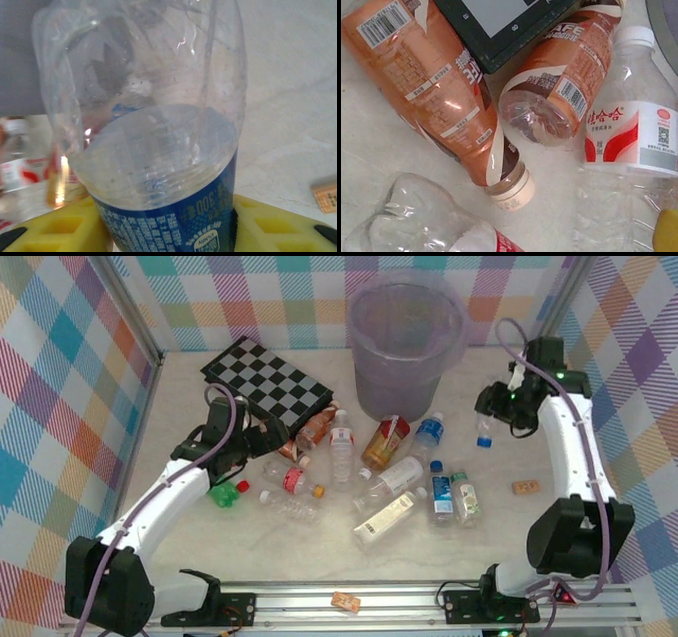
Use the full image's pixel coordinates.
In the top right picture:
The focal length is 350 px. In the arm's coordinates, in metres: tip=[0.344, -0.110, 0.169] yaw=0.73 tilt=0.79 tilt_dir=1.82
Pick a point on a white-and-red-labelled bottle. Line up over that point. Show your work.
White-and-red-labelled bottle: at (631, 141)
Going straight down, the gripper lands at: (400, 206)
Offset right in the image ≈ 0.160 m
Offset up in the image ≈ 0.038 m
Image right, in the arm's axes = (cos(yaw), sin(yaw)) = (cos(0.73), sin(0.73)) = (0.745, 0.667)
Image up, in the arm's axes = (-sin(yaw), cos(yaw)) = (-0.667, 0.745)
Move = offset right * image right + offset up * image up = 0.160 * (0.745, 0.667) + 0.038 * (-0.667, 0.745) = (0.094, 0.135) m
New position = tip + move = (0.344, -0.110) + (0.094, 0.135) = (0.438, 0.025) m
Distance to move = sqrt(0.094^2 + 0.135^2) = 0.165 m
Lined up before the move (within 0.02 m)? 0.165 >= 0.02, so no
